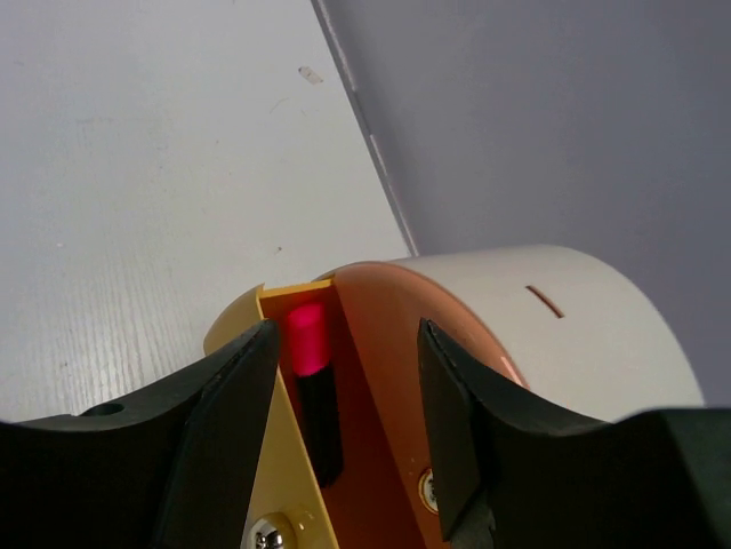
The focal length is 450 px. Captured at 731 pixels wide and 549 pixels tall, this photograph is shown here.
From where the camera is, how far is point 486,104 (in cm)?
46.5

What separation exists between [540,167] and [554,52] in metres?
0.103

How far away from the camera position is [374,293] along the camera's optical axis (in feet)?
0.695

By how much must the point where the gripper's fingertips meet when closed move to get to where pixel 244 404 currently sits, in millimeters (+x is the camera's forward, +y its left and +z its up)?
(-38, 24, -14)

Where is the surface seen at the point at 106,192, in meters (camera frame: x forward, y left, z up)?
(0.363, 0.212, 0.073)

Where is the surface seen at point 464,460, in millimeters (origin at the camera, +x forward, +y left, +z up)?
(85, -19, -34)

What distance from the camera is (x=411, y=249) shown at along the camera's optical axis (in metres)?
0.548

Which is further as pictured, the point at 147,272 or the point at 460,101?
the point at 460,101

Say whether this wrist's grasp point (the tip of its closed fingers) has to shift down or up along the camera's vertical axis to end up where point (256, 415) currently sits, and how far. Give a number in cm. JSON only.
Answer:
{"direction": "down", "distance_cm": 2.0}

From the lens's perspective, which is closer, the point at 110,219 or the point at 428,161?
the point at 110,219

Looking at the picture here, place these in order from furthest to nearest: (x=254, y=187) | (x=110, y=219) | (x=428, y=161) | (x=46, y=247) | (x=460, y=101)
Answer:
(x=428, y=161) → (x=460, y=101) → (x=254, y=187) → (x=110, y=219) → (x=46, y=247)

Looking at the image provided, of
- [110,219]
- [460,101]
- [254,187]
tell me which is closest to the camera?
[110,219]

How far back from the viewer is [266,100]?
509 mm

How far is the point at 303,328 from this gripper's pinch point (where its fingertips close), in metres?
0.083

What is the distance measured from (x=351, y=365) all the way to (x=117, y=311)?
8.11 inches

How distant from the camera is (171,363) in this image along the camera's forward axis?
13.37 inches

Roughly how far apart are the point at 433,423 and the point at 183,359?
0.278 m

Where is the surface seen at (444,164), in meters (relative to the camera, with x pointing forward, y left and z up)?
(0.518, -0.091, 0.135)

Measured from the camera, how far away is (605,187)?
383 millimetres

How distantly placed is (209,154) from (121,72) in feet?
0.352

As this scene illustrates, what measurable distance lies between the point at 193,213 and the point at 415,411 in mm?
294

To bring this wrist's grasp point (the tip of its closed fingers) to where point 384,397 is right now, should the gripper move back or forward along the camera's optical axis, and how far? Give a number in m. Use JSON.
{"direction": "forward", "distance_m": 0.064}

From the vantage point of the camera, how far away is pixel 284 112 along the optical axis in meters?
0.517

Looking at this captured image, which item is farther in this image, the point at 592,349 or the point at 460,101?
the point at 460,101

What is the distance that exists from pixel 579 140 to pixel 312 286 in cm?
30.2

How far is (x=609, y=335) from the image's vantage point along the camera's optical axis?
0.223 m

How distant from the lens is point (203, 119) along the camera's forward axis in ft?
1.470
